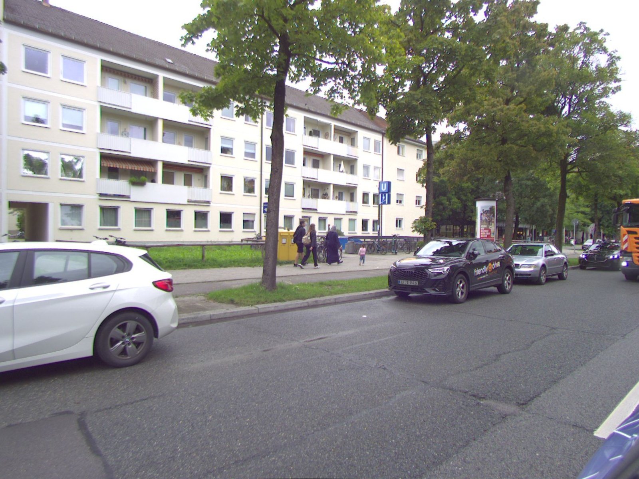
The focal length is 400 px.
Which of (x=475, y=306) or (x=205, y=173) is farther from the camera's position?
(x=205, y=173)

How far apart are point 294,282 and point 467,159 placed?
452 inches

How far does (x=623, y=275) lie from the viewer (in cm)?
1674

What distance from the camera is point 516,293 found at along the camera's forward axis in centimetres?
1118

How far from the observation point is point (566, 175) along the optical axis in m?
28.5

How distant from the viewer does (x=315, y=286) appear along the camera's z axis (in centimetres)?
1067

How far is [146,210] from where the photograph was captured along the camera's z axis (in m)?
27.9

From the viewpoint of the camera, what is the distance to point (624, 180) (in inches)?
908

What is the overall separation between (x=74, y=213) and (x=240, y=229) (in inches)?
476

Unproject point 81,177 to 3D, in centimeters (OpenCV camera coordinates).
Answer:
(-1509, -375, 2462)

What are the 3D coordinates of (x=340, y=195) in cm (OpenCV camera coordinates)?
(230, -482, 4497)

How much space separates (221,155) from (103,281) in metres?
28.2

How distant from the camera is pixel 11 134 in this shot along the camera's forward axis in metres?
22.1

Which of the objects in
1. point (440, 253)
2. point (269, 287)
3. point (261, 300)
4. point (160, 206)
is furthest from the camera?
point (160, 206)

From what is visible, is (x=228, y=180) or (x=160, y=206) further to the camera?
(x=228, y=180)

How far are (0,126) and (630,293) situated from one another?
29469mm

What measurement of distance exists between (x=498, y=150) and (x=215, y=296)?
48.6 ft

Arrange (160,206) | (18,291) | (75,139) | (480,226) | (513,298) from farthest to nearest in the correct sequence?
(480,226) > (160,206) > (75,139) > (513,298) > (18,291)

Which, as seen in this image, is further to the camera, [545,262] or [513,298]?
[545,262]

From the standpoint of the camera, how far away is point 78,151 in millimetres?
24410

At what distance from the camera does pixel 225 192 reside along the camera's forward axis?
104ft

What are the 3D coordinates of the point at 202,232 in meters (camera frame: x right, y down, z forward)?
(-9.06, -0.54, 30.43)

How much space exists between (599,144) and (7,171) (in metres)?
31.7
